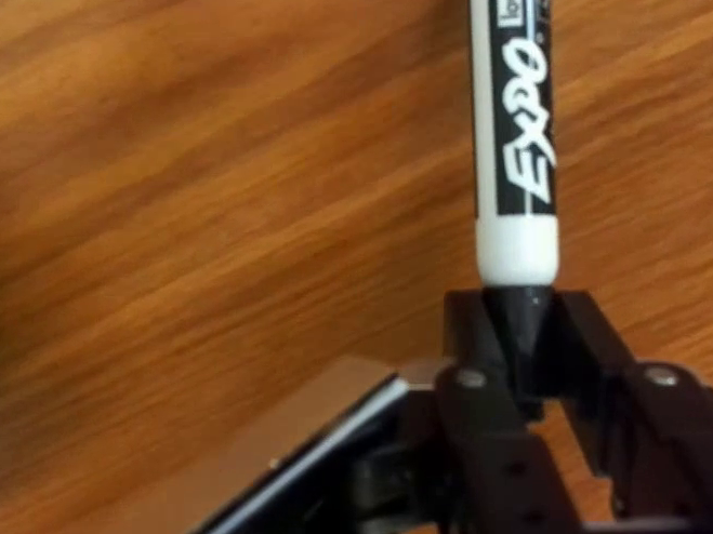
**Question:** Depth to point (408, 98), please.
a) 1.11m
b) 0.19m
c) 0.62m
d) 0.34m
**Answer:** b)

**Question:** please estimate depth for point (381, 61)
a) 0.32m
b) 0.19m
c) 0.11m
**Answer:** b)

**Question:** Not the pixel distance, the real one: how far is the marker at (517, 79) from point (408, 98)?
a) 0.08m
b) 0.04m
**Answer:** b)

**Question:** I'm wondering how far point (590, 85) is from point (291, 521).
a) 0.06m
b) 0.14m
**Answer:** b)

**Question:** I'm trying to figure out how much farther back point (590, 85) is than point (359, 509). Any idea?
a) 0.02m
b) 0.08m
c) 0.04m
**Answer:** b)

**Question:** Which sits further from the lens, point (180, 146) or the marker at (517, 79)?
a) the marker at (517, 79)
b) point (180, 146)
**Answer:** b)

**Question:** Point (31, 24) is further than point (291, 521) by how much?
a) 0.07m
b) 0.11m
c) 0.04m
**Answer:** a)

